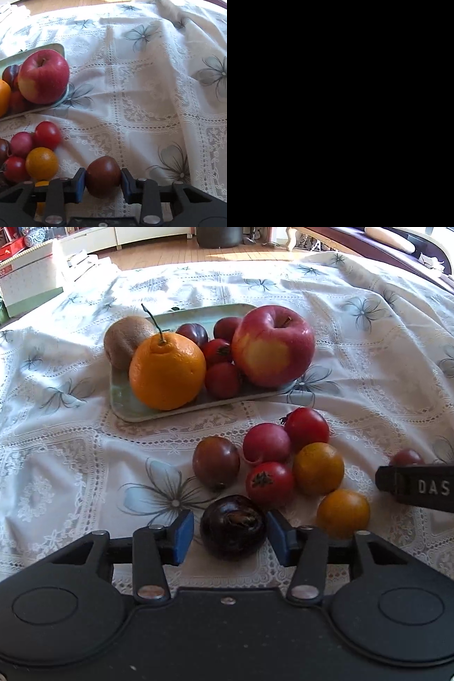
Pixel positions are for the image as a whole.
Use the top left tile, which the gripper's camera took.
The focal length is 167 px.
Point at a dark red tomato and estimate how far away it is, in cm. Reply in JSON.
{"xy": [103, 174], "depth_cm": 12.2}
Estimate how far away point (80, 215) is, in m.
0.159
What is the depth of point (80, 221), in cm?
5.6
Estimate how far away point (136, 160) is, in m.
0.172
